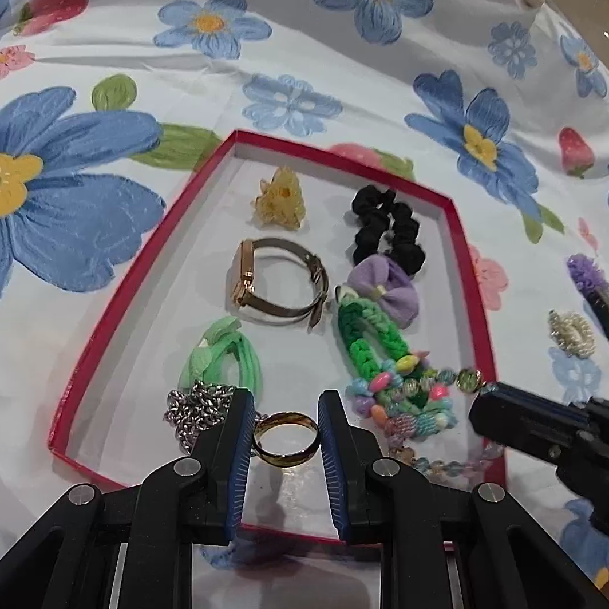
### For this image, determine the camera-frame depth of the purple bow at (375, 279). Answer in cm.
22 cm

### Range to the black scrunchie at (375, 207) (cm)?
27 cm

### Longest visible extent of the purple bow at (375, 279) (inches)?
2 in

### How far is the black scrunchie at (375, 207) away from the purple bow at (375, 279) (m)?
0.08 m

